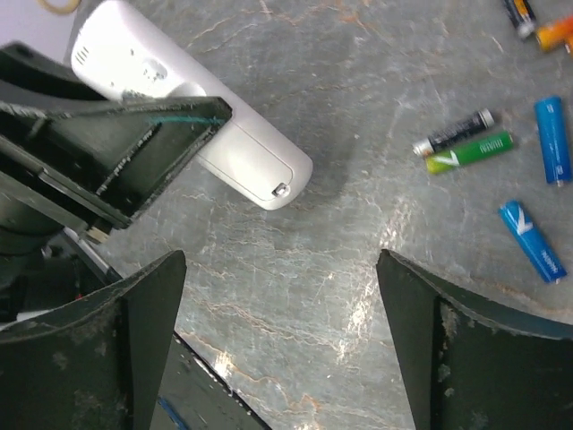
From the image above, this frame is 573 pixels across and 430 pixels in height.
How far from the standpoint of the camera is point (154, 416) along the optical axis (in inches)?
12.91

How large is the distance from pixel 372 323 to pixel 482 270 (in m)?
0.071

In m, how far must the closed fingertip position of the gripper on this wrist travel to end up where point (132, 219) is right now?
0.091

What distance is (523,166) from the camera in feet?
0.594

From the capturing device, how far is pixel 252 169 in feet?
0.660

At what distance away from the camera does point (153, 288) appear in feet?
0.382

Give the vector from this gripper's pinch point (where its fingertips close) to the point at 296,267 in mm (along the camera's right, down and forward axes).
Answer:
(11, 20, 106)

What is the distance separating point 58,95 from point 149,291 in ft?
0.465

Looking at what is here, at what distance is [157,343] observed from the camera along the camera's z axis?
11.9cm

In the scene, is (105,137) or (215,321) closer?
(105,137)

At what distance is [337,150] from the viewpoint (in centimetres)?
24.5

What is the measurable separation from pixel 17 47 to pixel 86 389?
195 millimetres

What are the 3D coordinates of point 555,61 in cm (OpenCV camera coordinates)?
(13.8, -7.9, 17.7)

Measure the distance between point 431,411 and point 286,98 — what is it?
0.765 ft

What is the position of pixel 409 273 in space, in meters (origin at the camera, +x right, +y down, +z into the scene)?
(0.041, 0.019, 0.115)

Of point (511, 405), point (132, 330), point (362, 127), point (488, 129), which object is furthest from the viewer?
point (362, 127)

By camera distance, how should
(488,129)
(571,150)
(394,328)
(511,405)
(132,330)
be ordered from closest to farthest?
(511,405) → (132,330) → (394,328) → (571,150) → (488,129)

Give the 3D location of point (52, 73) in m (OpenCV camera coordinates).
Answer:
(-0.124, -0.075, 0.184)

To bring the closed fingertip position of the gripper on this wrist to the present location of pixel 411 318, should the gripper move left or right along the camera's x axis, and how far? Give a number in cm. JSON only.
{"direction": "right", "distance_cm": 4.3}

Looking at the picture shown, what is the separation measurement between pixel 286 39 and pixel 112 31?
0.155 meters

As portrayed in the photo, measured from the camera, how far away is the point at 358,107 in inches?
9.40

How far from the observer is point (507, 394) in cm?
6.6

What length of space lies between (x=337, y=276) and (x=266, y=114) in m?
0.142

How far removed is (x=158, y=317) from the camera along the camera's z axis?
0.121 meters

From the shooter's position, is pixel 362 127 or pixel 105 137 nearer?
pixel 105 137

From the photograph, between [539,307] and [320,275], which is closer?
[539,307]

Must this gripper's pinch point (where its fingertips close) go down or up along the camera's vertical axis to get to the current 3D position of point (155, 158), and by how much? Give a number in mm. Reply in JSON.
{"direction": "up", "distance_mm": 48}
